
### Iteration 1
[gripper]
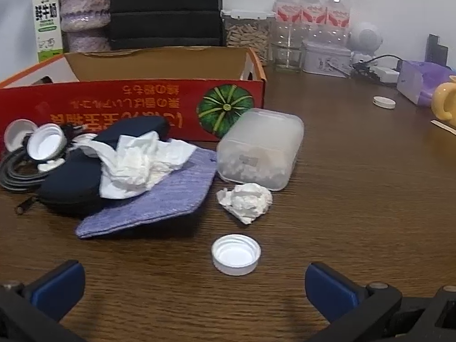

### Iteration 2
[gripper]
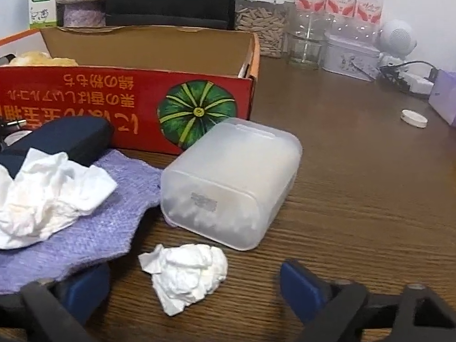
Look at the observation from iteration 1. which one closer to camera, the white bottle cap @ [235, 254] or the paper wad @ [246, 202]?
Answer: The white bottle cap.
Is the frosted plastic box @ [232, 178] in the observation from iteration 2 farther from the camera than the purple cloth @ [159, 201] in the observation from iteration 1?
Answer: No.
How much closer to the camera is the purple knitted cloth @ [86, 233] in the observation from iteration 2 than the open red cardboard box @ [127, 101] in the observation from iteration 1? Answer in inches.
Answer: 7.8 in.
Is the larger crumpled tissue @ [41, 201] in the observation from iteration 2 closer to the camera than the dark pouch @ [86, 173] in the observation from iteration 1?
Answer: Yes.
